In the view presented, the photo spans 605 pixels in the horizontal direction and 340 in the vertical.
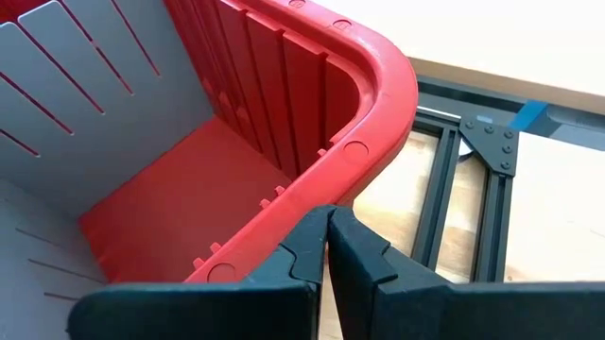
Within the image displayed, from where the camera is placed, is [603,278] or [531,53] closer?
[603,278]

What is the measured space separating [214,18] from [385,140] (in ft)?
0.555

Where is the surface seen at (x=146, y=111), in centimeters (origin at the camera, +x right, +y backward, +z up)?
(-15.8, -31.4, 5.7)

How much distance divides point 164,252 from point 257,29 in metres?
0.228

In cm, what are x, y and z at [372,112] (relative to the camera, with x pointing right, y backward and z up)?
(3.1, -13.0, 2.3)

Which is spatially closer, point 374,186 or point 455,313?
point 455,313

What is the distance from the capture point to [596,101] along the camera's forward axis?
32.6cm

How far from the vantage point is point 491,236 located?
281mm

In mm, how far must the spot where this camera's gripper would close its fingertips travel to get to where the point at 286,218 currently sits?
16

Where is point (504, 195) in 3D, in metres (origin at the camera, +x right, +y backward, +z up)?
(0.198, -0.296, -0.026)

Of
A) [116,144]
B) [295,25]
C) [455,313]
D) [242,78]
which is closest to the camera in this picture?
[455,313]

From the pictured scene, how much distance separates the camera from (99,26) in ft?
0.811

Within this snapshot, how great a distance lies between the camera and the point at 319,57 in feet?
0.533

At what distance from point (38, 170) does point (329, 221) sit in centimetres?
30.2

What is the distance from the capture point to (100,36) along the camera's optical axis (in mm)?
251

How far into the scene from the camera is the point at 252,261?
0.106m

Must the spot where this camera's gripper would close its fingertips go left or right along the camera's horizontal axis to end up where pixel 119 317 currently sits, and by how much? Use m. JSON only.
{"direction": "left", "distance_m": 0.032}

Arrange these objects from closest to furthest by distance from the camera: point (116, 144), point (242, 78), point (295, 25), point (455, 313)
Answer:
1. point (455, 313)
2. point (295, 25)
3. point (242, 78)
4. point (116, 144)

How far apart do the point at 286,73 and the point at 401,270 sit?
15.8 cm

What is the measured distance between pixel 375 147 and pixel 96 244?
1.033 feet

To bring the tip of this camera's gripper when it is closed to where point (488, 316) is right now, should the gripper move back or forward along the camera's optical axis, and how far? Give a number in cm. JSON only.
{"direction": "back", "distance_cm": 7.4}

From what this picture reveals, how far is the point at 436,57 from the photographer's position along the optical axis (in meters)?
0.369

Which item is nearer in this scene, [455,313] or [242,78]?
[455,313]

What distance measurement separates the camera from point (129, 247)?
306 mm

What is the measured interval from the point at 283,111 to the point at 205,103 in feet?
0.532

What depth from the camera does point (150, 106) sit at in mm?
314

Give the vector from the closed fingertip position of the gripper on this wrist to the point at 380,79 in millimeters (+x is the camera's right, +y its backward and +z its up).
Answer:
(26, -29, 58)
